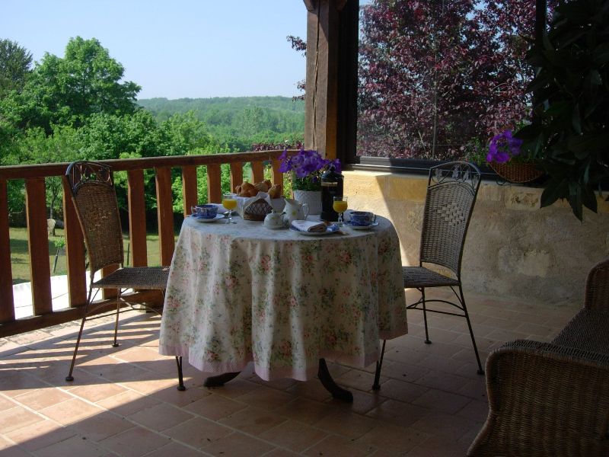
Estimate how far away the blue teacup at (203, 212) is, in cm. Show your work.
Edges: (192, 211), (218, 211)
Actual size ≈ 12.5 cm
Size in the image = 218 − 192 = 26 px
Focal length ≈ 670 px
Distance from the camera = focal length × actual size / size in the image = 670 × 12.5 / 26 = 322.1 cm
